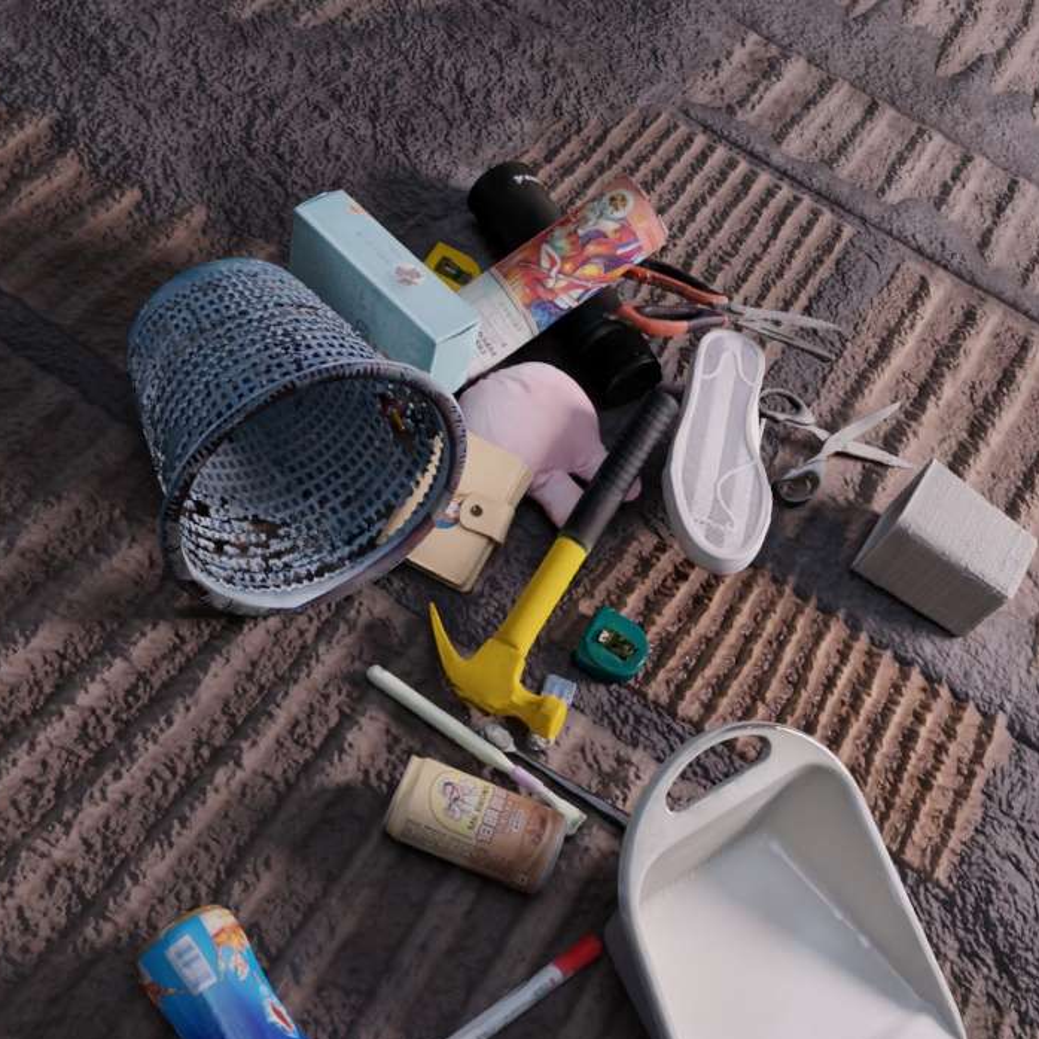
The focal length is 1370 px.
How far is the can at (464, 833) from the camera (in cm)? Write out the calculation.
Opposite edges: (394, 792), (558, 857)
Real size across the view ≈ 11.9 cm
Apparent size = √((558 − 394)² + (857 − 792)²) = 176 px
Distance = focal length × real size ÷ apparent size = 1370 × 11.9 ÷ 176 = 92.6 cm
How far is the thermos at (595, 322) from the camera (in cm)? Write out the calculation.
Opposite edges: (479, 175), (637, 401)
Real size across the view ≈ 24.7 cm
Apparent size = √((637 − 479)² + (401 − 175)²) = 276 px
Distance = focal length × real size ÷ apparent size = 1370 × 24.7 ÷ 276 = 122.6 cm
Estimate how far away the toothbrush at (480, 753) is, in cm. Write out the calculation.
Opposite edges: (372, 666), (579, 827)
Real size across the view ≈ 18.7 cm
Apparent size = √((579 − 372)² + (827 − 666)²) = 262 px
Distance = focal length × real size ÷ apparent size = 1370 × 18.7 ÷ 262 = 97.8 cm
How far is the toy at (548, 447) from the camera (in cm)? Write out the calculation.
Opposite edges: (472, 383), (579, 500)
Real size across the view ≈ 12.9 cm
Apparent size = √((579 − 472)² + (500 − 383)²) = 159 px
Distance = focal length × real size ÷ apparent size = 1370 × 12.9 ÷ 159 = 111.2 cm
